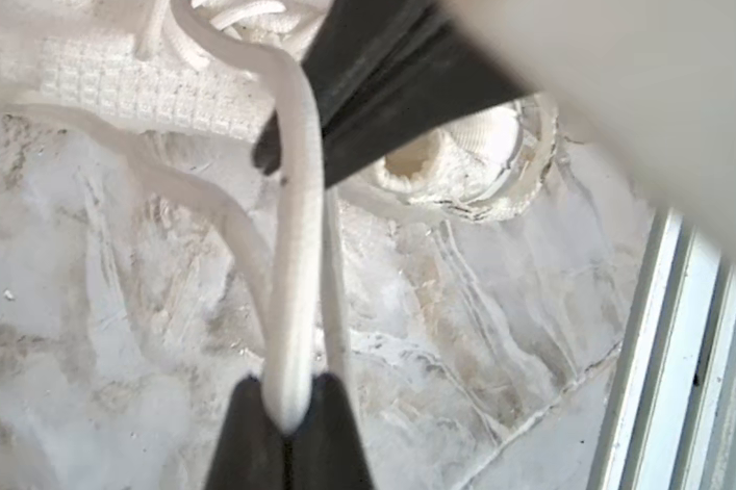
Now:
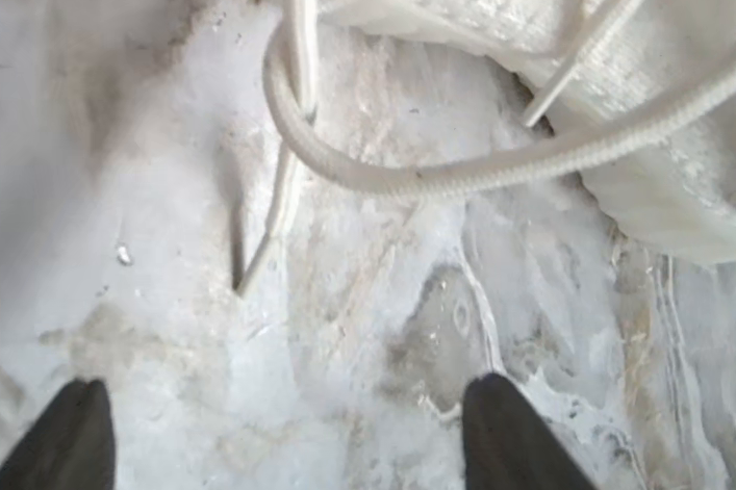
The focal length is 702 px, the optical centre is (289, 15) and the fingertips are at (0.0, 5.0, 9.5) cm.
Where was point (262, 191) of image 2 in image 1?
[93, 241]
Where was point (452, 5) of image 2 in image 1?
[148, 116]
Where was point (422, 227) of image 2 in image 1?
[216, 240]
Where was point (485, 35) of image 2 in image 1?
[179, 126]
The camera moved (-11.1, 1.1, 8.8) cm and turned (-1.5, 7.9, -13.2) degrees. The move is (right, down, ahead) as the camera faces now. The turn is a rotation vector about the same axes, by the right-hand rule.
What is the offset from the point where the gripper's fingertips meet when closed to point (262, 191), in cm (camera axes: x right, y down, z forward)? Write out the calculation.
In image 1: (93, 241)
Lens distortion: small
With the camera's turn undone = (93, 241) rotated by (1.5, -7.9, 13.2) degrees = (-61, 168)
Parallax in x = -61 - 262 = -323 px
Pixels from centre = -61 - 289 = -350 px
Depth = (focal length * move right - pixels from centre * move ahead) / parallax = (702 * (-11.1) - (-350) * 8.8) / (-323) = (-7792.2 - (-3080)) / (-323) = -4712.2 / (-323) = 14.6 cm
Right of the camera: about -0.5 cm
Down from the camera: about 3.4 cm
From the fingertips = (right, down, depth) - fingertips = (-0.5, 3.4, 14.6) - (0.0, 5.0, 9.5) = (-0.5, -1.6, 5.1) cm
Between the fingers? no
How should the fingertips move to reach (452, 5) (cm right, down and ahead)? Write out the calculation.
In image 1: (148, 116)
Lens distortion: small
With the camera's turn undone = (148, 116) rotated by (1.5, -7.9, 13.2) degrees = (27, 54)
Parallax in x = 27 - 452 = -425 px
Pixels from centre = 27 - 289 = -262 px
Depth = (focal length * move right - pixels from centre * move ahead) / parallax = (702 * (-11.1) - (-262) * 8.8) / (-425) = (-7792.2 - (-2305.6)) / (-425) = -5486.6 / (-425) = 12.9 cm
Right of the camera = (x - centre x) * depth / focal length = (452 - 289) * 12.9 / 702 = 3.0 cm
Down from the camera = (y - centre y) * depth / focal length = (5 - 15) * 12.9 / 702 = -0.2 cm
From the fingertips = (right, down, depth) - fingertips = (3.0, -0.2, 12.9) - (0.0, 5.0, 9.5) = (3.0, -5.2, 3.4) cm
Between the fingers? no
